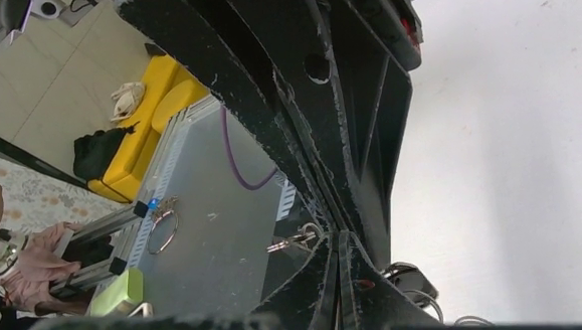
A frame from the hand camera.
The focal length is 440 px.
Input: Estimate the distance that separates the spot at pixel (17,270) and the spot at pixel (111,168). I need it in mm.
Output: Just about 1638 millimeters.
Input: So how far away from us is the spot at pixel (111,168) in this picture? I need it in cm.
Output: 251.7 centimeters, roughly.
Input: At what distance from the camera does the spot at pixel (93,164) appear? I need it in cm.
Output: Somewhere near 255.1 centimeters.
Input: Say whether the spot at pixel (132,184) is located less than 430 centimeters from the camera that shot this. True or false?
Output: True.
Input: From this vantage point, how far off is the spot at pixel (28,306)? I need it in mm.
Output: Somewhere near 984 millimeters.
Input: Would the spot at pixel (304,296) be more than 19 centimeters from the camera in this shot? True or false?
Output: False.
